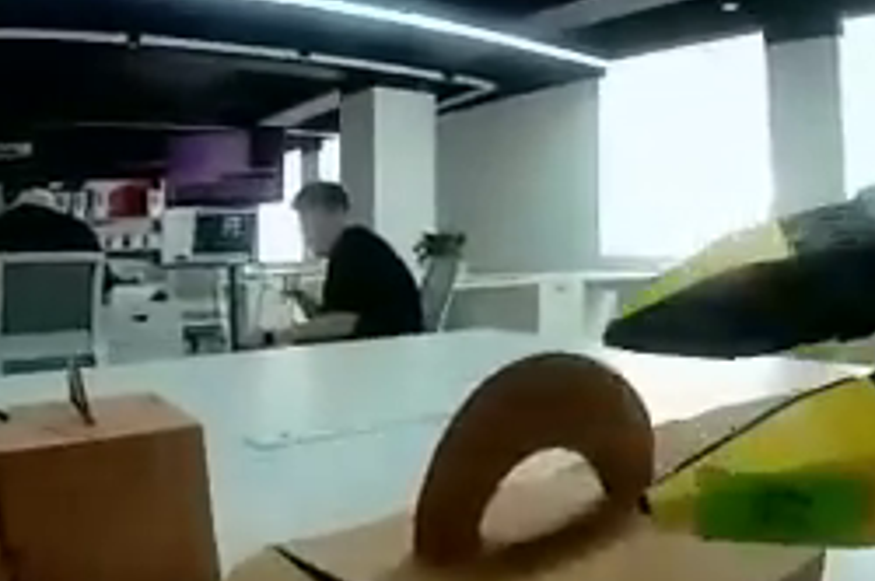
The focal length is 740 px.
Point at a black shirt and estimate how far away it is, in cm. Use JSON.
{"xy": [365, 281], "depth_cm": 265.3}
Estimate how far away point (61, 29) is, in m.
4.108
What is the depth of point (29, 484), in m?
0.245
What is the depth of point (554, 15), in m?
4.757
